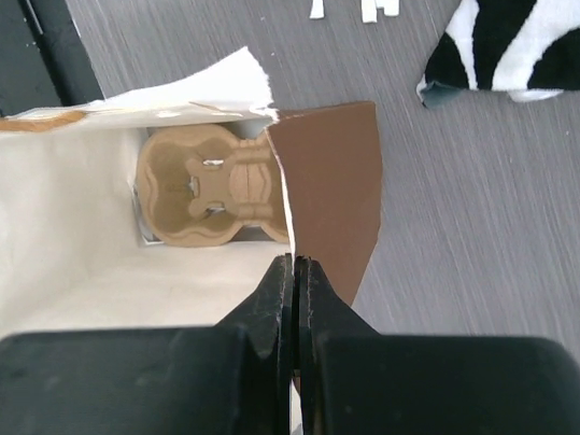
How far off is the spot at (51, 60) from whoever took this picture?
42.8cm
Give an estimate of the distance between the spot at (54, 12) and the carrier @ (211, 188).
24.7cm
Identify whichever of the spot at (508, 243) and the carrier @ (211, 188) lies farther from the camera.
the spot at (508, 243)
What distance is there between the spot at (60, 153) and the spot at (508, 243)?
42.9cm
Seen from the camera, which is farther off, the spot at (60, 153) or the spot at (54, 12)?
the spot at (54, 12)
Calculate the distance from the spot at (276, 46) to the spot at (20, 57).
25.0cm
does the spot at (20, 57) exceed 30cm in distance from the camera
yes
